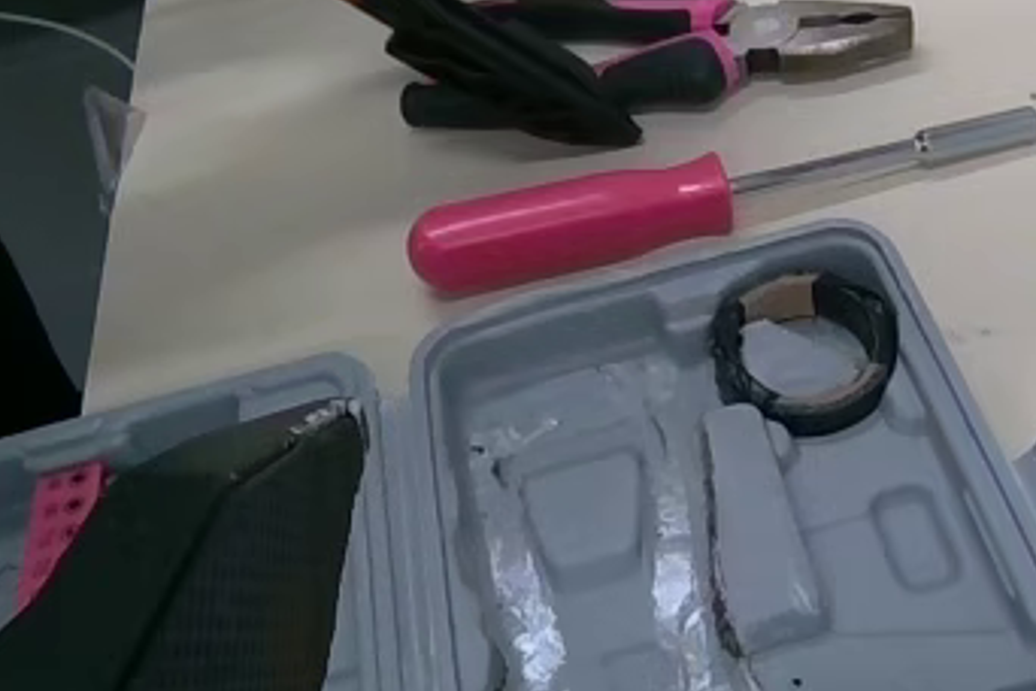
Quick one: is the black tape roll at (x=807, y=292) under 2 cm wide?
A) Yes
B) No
B) No
